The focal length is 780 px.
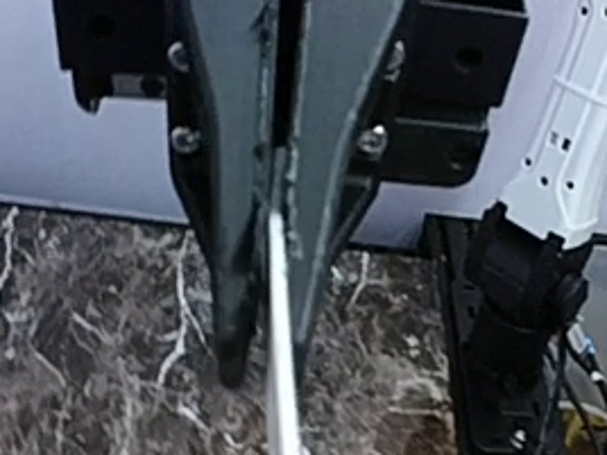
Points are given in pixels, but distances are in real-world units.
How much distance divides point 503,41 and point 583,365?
1.662 ft

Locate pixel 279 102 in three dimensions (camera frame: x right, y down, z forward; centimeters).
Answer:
(-0.4, -2.0, 12.6)

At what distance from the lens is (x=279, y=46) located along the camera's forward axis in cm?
13.5

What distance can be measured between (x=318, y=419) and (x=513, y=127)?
366mm

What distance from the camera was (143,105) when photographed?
749 millimetres

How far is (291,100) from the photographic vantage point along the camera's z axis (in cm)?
12.3

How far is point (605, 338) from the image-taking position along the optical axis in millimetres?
664

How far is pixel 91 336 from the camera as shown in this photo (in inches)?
23.62

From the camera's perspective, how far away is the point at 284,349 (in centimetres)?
10.1

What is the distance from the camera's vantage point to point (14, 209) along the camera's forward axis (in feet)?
2.382

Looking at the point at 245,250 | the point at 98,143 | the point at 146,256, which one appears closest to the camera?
the point at 245,250

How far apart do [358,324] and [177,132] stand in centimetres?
50.3

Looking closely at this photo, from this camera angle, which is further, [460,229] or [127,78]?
[460,229]

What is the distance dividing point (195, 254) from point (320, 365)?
17.1cm

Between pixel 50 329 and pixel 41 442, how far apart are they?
117 mm

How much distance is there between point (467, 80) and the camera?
6.55 inches

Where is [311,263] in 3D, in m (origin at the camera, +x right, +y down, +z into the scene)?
(0.001, 0.005, 0.111)

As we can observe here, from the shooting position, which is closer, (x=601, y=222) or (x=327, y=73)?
(x=327, y=73)

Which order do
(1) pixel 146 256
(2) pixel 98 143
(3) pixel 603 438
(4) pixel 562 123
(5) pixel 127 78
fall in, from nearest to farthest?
(5) pixel 127 78
(4) pixel 562 123
(3) pixel 603 438
(1) pixel 146 256
(2) pixel 98 143

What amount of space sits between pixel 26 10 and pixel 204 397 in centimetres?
41.4

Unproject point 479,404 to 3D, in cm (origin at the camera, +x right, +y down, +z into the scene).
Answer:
(13.4, 13.5, 57.3)

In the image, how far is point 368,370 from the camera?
1.988 ft
